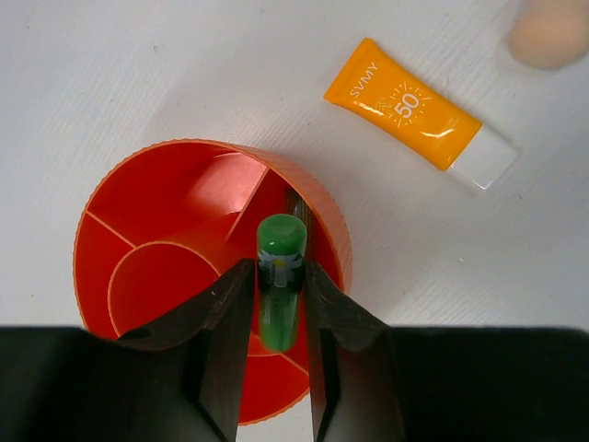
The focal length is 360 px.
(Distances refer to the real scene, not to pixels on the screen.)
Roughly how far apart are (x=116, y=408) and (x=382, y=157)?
0.727ft

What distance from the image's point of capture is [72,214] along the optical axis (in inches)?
11.85

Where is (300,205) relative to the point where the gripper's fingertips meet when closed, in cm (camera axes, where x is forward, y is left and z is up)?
(3.9, -1.0, 2.8)

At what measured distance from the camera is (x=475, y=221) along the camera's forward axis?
0.230 metres

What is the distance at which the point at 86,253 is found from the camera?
19.5 cm

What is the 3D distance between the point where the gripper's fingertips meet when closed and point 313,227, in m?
0.047

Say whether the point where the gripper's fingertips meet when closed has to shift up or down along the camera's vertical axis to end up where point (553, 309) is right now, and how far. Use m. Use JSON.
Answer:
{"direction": "down", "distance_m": 0.036}

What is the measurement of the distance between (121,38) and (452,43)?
232mm

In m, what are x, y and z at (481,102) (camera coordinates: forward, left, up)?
(0.219, -0.117, 0.076)

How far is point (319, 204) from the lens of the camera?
0.552 feet

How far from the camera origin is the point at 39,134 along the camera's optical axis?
297 mm

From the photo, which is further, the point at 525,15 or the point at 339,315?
the point at 525,15

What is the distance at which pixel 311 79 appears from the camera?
0.787 ft

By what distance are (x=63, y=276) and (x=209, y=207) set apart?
0.164 metres

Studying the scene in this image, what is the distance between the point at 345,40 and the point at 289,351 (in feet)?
0.632

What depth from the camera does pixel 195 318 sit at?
0.280ft

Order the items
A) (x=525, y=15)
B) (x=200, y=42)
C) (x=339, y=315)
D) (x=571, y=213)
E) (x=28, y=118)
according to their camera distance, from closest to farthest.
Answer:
(x=339, y=315)
(x=525, y=15)
(x=571, y=213)
(x=200, y=42)
(x=28, y=118)

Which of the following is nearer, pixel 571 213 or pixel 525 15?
pixel 525 15

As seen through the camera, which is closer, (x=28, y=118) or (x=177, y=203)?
(x=177, y=203)

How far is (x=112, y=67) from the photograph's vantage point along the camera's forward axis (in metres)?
0.272

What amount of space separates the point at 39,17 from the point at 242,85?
0.587 ft

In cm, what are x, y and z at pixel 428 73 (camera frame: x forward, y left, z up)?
(22.3, -8.6, 9.6)

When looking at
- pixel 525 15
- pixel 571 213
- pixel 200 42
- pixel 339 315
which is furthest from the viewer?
pixel 200 42

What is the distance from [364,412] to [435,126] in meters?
0.200

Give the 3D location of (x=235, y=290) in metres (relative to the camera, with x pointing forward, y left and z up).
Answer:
(0.107, 0.017, -0.019)

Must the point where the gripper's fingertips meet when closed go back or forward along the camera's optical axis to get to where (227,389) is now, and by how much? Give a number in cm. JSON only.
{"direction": "back", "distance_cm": 5.6}

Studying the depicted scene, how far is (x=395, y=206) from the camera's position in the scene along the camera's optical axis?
240mm
